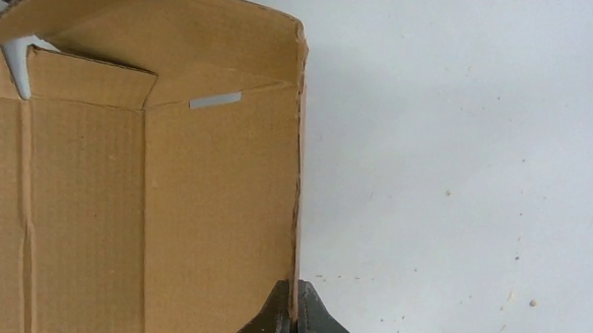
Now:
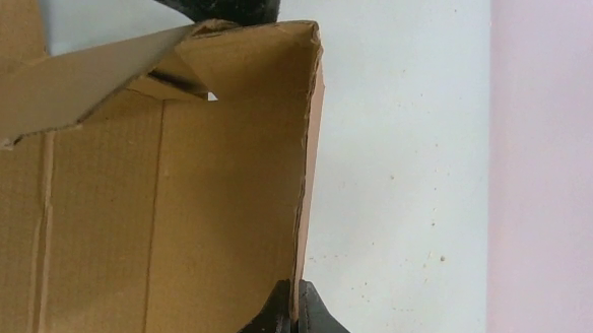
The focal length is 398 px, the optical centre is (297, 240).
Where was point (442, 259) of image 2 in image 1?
[531, 304]
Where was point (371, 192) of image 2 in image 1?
[415, 207]
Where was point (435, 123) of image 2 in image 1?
[521, 132]
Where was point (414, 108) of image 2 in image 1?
[487, 111]
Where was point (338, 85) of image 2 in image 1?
[368, 78]
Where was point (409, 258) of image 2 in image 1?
[476, 296]
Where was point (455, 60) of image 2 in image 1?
[556, 56]
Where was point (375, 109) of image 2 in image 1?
[423, 108]
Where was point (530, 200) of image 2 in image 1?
out of view
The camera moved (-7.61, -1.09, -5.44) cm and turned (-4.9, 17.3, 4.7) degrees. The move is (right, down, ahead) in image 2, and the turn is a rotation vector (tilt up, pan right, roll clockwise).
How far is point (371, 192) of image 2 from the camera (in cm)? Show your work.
Same point in image 1: (415, 207)
Lens distortion: small
With the camera's turn undone = (415, 207) rotated by (4.9, -17.3, -4.7) degrees = (288, 170)
Disparity in x = 288 − 371 = -83 px
Pixels from centre = 288 − 297 = -9 px
Depth = (focal length × move right − pixels from centre × move ahead) / disparity = (398 × (-7.61) − (-9) × (-5.44)) / (-83) = (-3028.78 − 48.96) / (-83) = -3077.74 / (-83) = 37.1 cm
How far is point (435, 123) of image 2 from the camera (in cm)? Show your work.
Same point in image 1: (521, 132)
Lens distortion: small
With the camera's turn undone = (521, 132) rotated by (4.9, -17.3, -4.7) degrees = (376, 96)
Disparity in x = 376 − 435 = -59 px
Pixels from centre = 376 − 297 = 79 px
Depth = (focal length × move right − pixels from centre × move ahead) / disparity = (398 × (-7.61) − 79 × (-5.44)) / (-59) = (-3028.78 − (-429.76)) / (-59) = -2599.02 / (-59) = 44.1 cm
